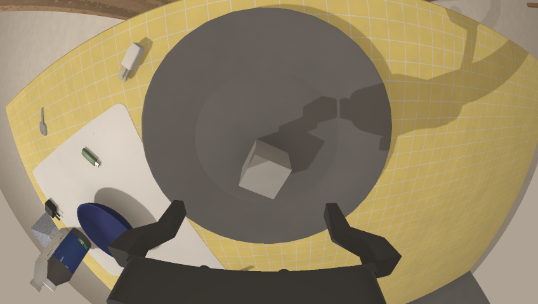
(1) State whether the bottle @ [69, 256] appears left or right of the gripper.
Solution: left
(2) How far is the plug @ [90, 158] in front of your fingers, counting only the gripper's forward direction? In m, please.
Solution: 0.07 meters
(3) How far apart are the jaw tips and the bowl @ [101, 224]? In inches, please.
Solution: 13 inches
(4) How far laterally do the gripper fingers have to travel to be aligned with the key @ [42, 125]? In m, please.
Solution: 0.35 meters left
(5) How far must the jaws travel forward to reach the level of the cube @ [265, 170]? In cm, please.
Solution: 4 centimeters
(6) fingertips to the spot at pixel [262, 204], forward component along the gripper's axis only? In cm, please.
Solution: 8 centimeters
